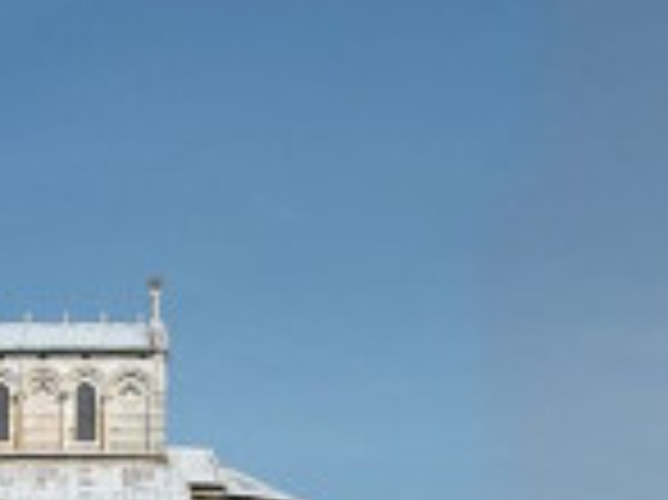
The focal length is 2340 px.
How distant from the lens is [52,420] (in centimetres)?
6382

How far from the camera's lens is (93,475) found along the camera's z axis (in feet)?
204

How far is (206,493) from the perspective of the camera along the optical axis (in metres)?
64.5

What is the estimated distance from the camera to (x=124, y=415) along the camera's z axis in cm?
6374

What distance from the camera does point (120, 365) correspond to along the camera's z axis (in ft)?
211

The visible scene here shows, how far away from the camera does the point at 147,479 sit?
6162cm
